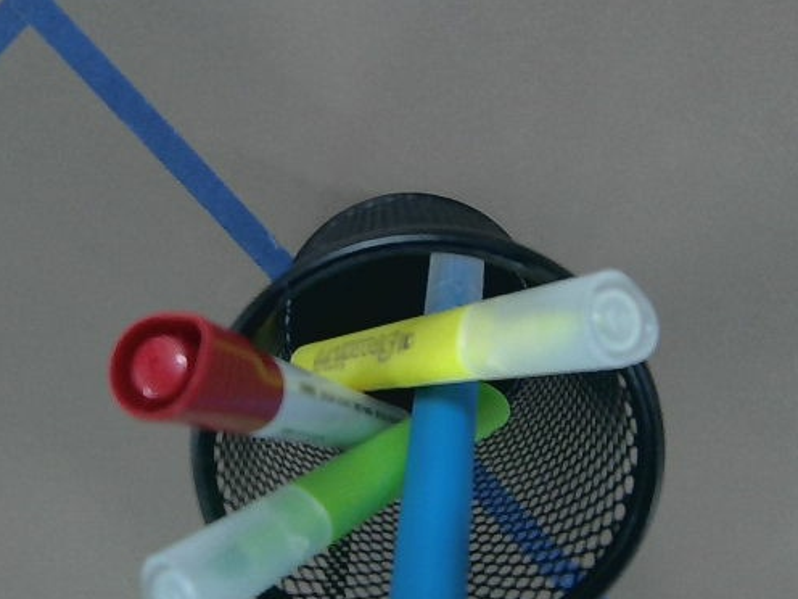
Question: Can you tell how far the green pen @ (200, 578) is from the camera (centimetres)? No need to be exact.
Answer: Approximately 12 cm.

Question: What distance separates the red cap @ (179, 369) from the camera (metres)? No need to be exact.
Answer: Close to 0.10 m.

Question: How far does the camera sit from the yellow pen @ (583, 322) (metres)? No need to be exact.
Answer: 0.12 m.

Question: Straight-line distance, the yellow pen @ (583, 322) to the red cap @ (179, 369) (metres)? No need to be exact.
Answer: Estimated: 0.06 m.

